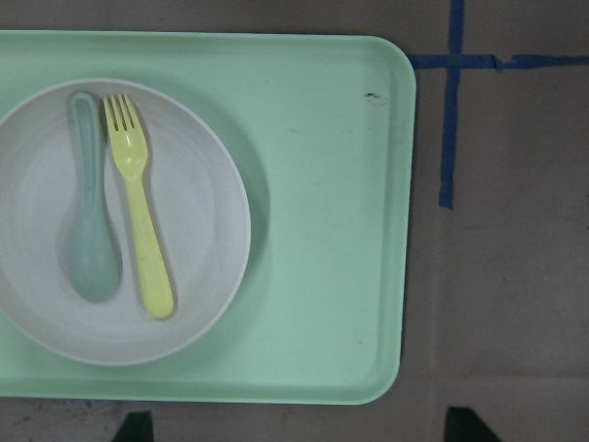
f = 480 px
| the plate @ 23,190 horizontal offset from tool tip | 0.186 m to the left |
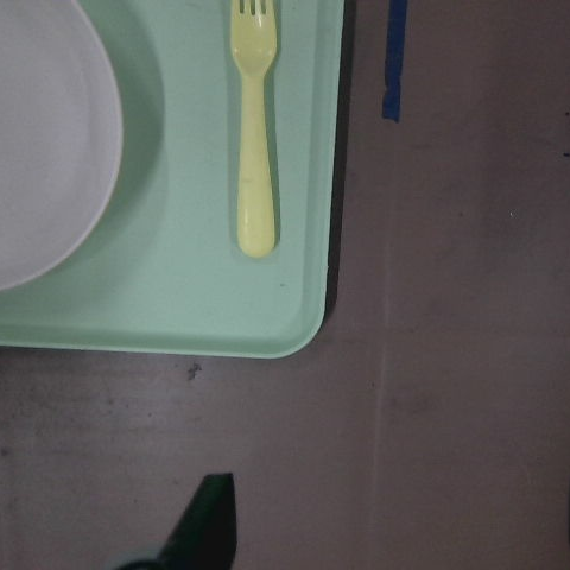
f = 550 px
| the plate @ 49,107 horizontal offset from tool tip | 0.188 m to the left |
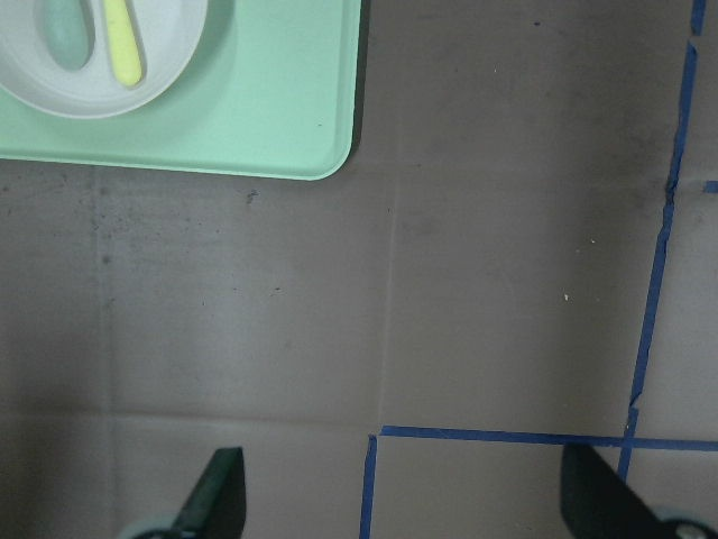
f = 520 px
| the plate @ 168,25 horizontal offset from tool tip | 0.165 m to the left |
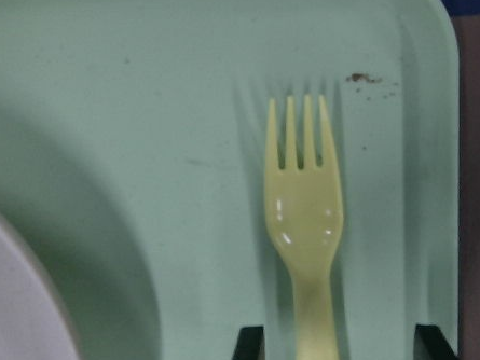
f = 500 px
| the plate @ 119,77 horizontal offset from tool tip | 0.071 m to the left |
